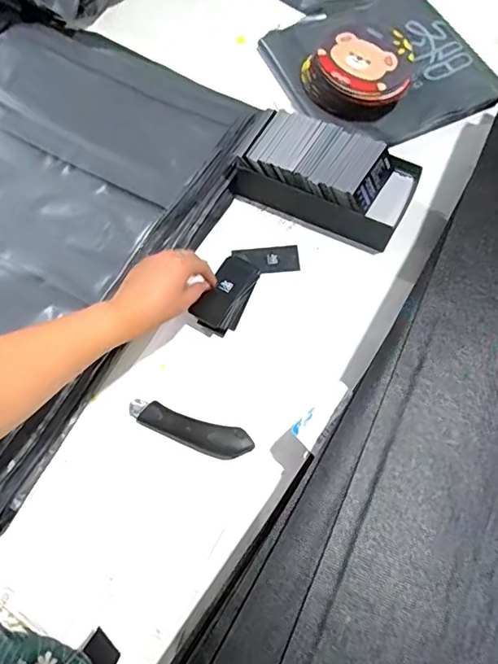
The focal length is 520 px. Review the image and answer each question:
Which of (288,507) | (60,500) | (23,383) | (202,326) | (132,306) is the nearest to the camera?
(23,383)

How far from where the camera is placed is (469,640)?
0.41m

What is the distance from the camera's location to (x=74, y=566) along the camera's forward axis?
1.807 feet

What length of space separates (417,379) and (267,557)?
8.46 inches

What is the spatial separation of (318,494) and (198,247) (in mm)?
361

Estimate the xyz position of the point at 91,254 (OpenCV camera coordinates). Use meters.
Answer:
(-0.197, -0.097, 0.646)

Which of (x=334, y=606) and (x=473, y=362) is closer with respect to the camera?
(x=334, y=606)

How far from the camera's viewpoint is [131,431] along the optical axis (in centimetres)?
60.0

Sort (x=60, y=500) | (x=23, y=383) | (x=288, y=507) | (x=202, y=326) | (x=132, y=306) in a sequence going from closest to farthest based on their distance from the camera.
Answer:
(x=23, y=383) < (x=288, y=507) < (x=132, y=306) < (x=60, y=500) < (x=202, y=326)

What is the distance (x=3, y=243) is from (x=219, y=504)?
0.42 metres

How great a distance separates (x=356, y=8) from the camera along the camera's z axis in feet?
2.72

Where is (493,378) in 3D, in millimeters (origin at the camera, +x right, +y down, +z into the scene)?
(234, 45, 493)

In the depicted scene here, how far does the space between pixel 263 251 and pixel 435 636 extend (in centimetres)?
45.5

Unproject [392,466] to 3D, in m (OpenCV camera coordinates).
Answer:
(0.130, 0.122, 0.465)

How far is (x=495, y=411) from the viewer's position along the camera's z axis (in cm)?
47.9

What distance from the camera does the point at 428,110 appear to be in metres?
0.75

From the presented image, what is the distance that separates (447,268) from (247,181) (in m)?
0.28

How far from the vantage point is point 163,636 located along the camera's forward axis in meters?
0.52

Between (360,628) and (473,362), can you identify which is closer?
(360,628)

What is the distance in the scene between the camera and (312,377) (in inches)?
24.40

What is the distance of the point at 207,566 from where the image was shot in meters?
0.54

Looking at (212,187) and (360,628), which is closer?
(360,628)

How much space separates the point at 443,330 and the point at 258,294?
23.4 cm
